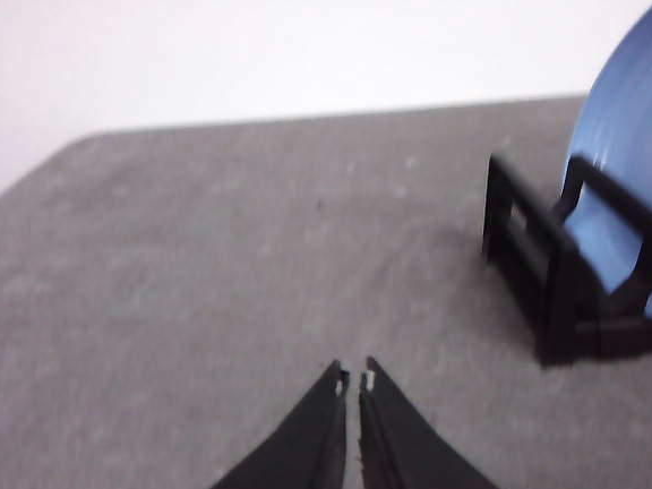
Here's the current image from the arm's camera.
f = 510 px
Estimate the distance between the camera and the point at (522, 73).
around 673 millimetres
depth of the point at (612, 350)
around 270 millimetres
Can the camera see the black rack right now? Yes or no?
yes
